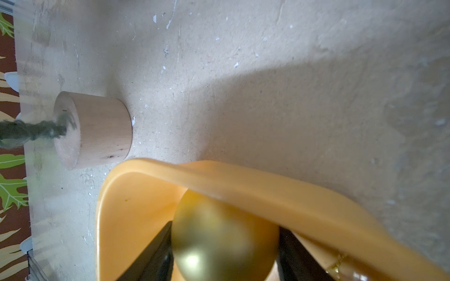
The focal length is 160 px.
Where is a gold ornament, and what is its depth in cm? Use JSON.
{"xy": [224, 233], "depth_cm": 6.7}
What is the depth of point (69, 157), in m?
0.161
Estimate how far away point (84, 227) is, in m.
0.277
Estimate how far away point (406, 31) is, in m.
0.073
